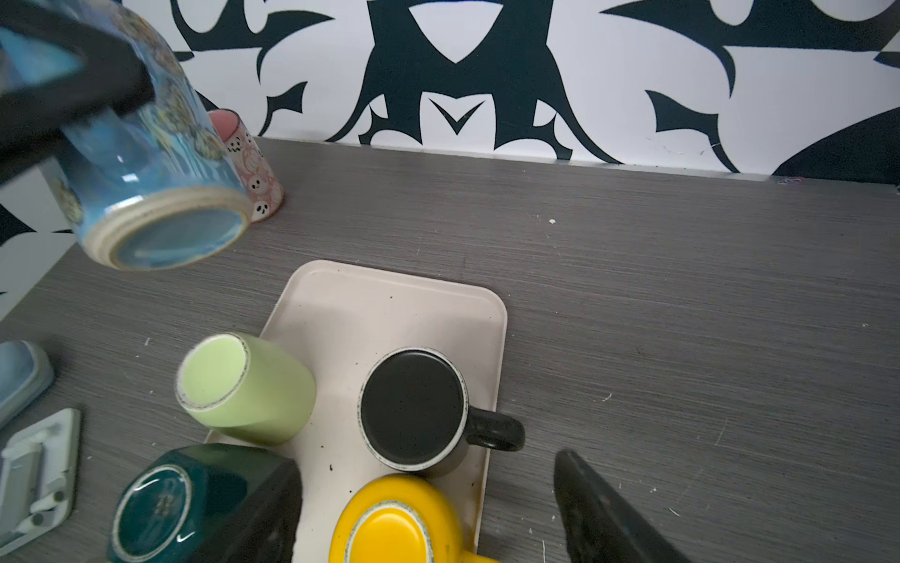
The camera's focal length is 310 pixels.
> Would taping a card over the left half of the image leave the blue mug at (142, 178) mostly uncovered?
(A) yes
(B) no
(B)
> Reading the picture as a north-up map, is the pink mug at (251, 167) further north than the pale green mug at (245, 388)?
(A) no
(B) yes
(B)
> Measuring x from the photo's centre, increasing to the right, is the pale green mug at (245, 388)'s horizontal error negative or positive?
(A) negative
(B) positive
(A)
